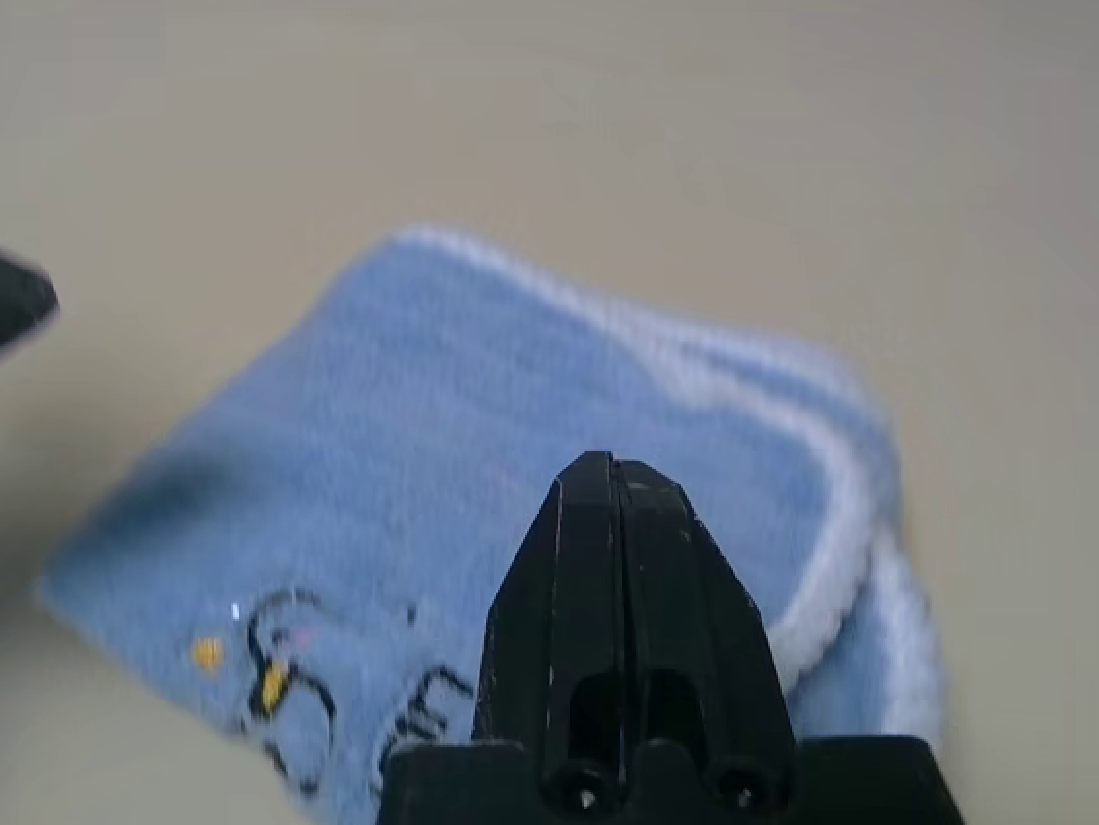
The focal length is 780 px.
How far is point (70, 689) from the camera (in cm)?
16.6
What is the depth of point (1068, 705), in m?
0.15
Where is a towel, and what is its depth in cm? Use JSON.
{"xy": [294, 567], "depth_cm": 14.0}
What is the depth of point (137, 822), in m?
0.15
